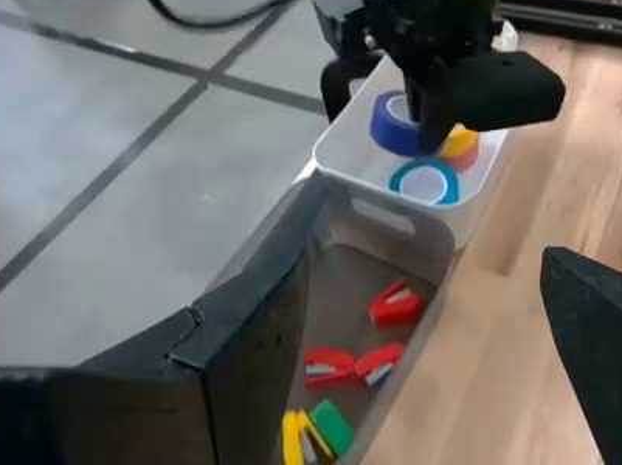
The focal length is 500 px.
Question: Does the ray from the fingers go within 5 centimetres of the white bin @ x=383, y=203?
Answer: No.

Question: The white bin @ x=383, y=203: how far in front of the fingers, along the direction the hand points?
Answer: 27.2 centimetres.

